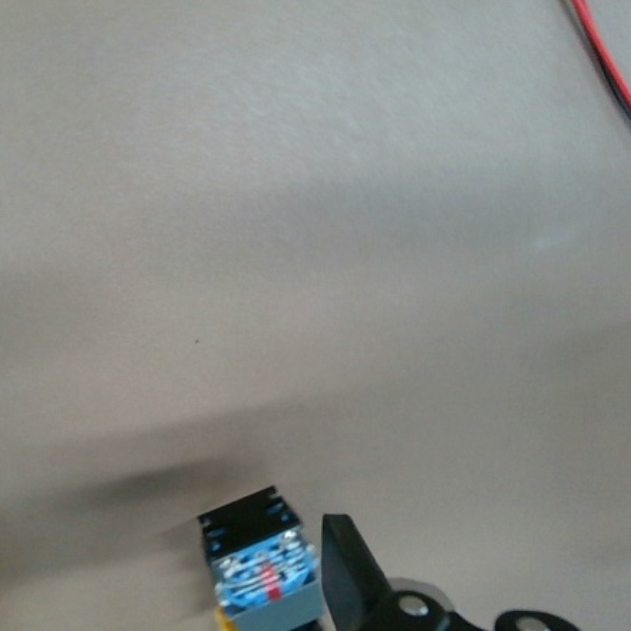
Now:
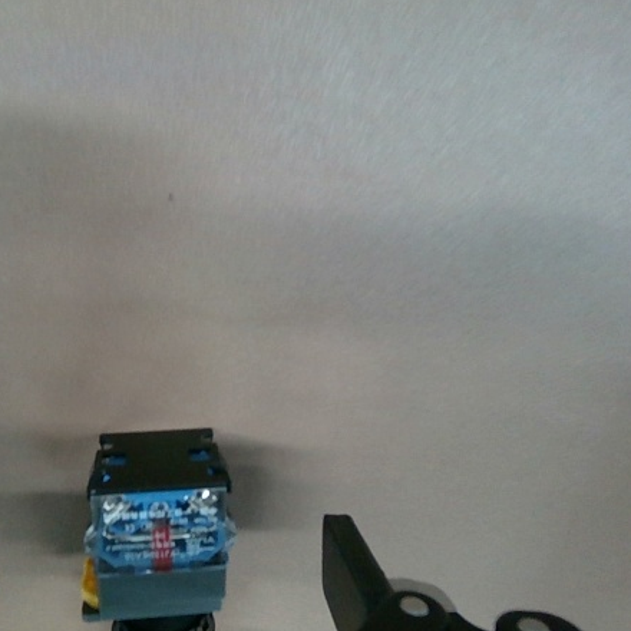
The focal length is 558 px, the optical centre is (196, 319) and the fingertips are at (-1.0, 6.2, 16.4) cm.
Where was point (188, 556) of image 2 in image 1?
[290, 582]
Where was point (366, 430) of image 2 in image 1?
[382, 448]
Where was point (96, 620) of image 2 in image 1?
out of view
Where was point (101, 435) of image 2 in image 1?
[198, 517]
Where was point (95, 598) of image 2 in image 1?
out of view
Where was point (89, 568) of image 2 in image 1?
[224, 614]
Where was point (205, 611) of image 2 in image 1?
[314, 618]
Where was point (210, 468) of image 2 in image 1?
[283, 515]
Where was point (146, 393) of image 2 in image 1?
[220, 476]
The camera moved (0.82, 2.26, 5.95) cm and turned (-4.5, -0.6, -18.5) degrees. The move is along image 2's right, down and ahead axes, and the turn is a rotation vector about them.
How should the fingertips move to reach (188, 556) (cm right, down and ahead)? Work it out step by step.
Same point in image 1: (290, 582)
Lens distortion: small
With the camera's turn undone = (290, 582) rotated by (4.5, 0.6, 18.5) degrees = (214, 547)
Disparity in x = 214 − 188 = 26 px
Pixels from centre = 214 − 196 = 18 px
Depth = (focal length × move right − pixels from centre × move ahead) ÷ disparity = (558 × 0.82 − 18 × 5.95) ÷ 26 = (457.56 − 107.1) ÷ 26 = 350.46 ÷ 26 = 13.5 cm
Right of the camera = (x − centre x) × depth ÷ focal length = (188 − 196) × 13.5 ÷ 558 = -0.2 cm
Down from the camera = (y − centre y) × depth ÷ focal length = (556 − 319) × 13.5 ÷ 558 = 5.7 cm
From the fingertips = (right, down, depth) − fingertips = (-0.2, 5.7, 13.5) − (-1.0, 6.2, 16.4) = (0.8, -0.5, -2.9) cm
If I closed now, would that point be between the fingertips? maybe
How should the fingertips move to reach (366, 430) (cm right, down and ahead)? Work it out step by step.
Same point in image 1: (382, 448)
Lens distortion: small
With the camera's turn undone = (382, 448) rotated by (4.5, 0.6, 18.5) degrees = (342, 456)
Disparity in y = 456 − 430 = 26 px
Pixels from centre = 456 − 319 = 137 px
Depth = (focal length × move down − pixels from centre × move ahead) ÷ disparity = (558 × 2.26 − 137 × 5.95) ÷ 26 = (1261.08 − 815.15) ÷ 26 = 445.93 ÷ 26 = 17.2 cm
Right of the camera = (x − centre x) × depth ÷ focal length = (366 − 196) × 17.2 ÷ 558 = 5.2 cm
Down from the camera = (y − centre y) × depth ÷ focal length = (430 − 319) × 17.2 ÷ 558 = 3.4 cm
From the fingertips = (right, down, depth) − fingertips = (5.2, 3.4, 17.2) − (-1.0, 6.2, 16.4) = (6.2, -2.8, 0.8) cm
If I closed now, would that point be between the fingertips? no
